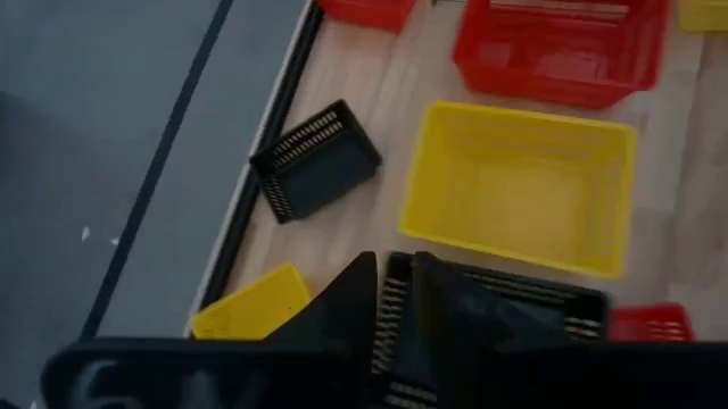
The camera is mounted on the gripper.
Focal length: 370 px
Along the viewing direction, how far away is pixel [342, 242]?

498 mm.

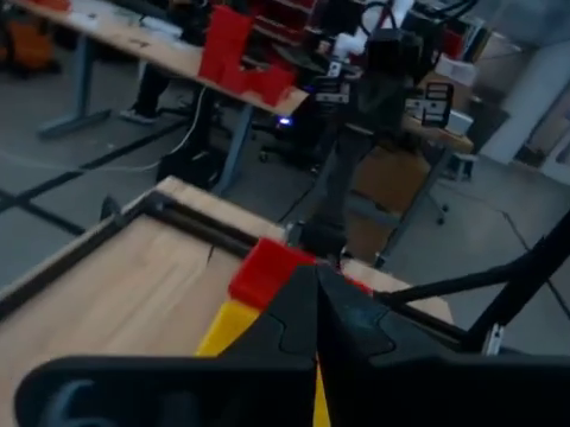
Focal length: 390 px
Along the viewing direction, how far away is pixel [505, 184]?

5183 mm.

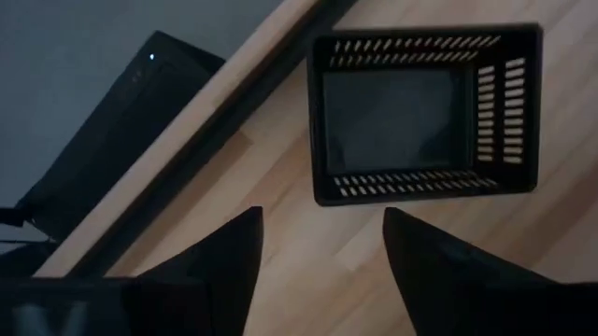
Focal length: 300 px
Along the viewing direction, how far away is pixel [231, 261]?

68 mm.

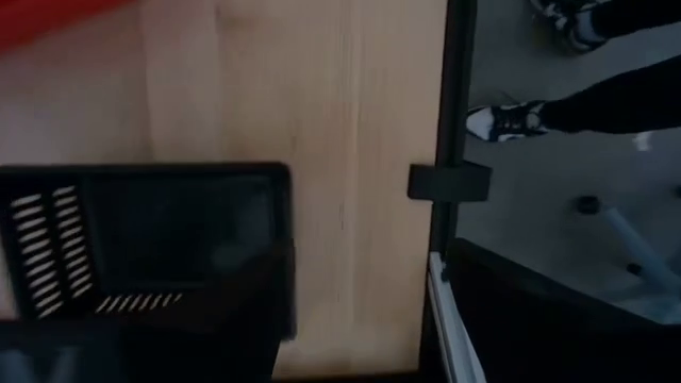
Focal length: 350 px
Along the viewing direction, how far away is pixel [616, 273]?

1273 mm.

